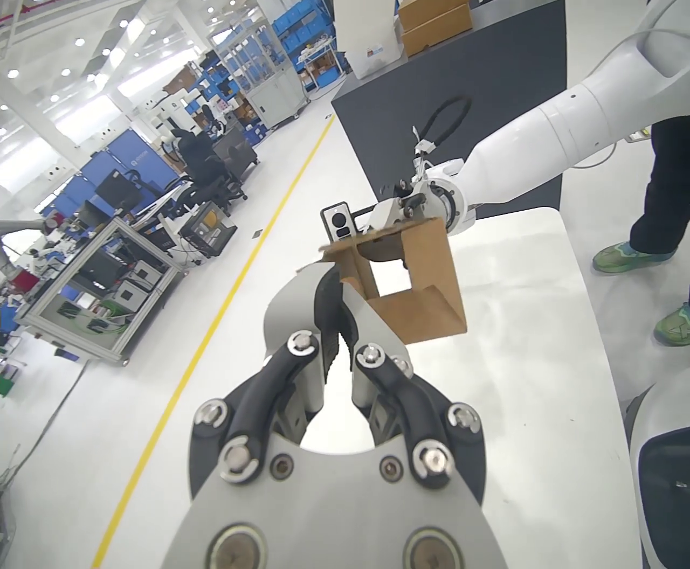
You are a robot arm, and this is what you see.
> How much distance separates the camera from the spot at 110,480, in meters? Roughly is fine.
1.61 meters.
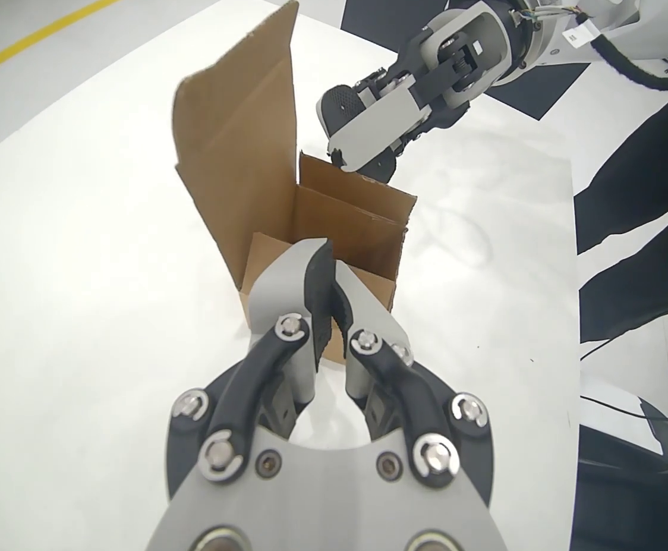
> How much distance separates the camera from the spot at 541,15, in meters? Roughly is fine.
0.15 meters.
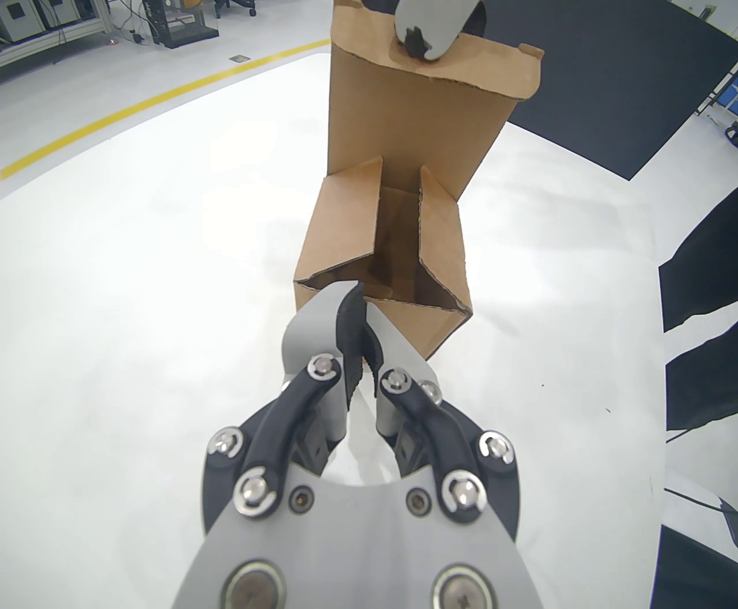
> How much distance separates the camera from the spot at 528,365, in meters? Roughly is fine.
0.21 meters.
